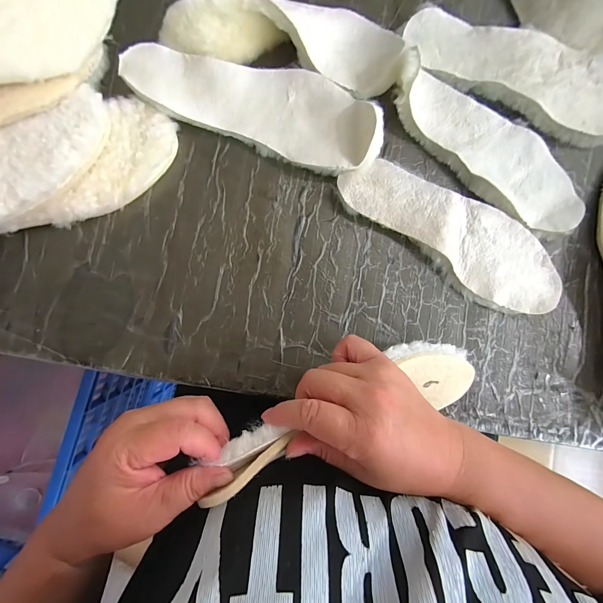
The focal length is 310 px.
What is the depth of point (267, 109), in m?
0.306
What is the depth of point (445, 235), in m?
0.336
